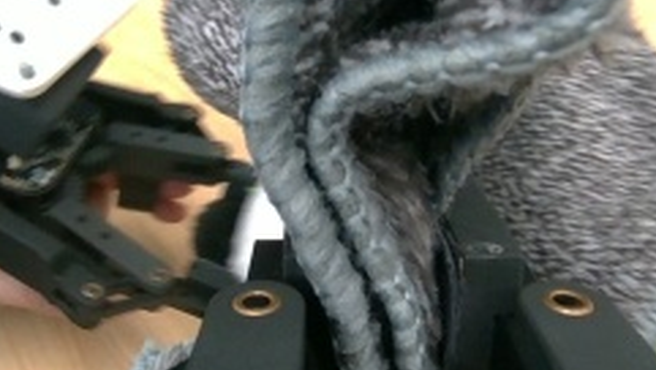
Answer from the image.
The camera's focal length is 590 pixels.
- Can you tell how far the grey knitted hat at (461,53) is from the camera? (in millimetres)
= 64
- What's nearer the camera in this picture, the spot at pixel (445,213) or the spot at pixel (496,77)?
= spot at pixel (496,77)
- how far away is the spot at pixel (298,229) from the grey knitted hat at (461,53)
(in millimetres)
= 28
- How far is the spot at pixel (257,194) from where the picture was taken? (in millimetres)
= 247
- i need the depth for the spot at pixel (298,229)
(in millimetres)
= 72
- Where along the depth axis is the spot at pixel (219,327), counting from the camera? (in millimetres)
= 68
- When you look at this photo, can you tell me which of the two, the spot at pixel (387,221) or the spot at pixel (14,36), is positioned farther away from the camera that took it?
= spot at pixel (14,36)
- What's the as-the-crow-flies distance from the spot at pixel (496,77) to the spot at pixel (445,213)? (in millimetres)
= 27
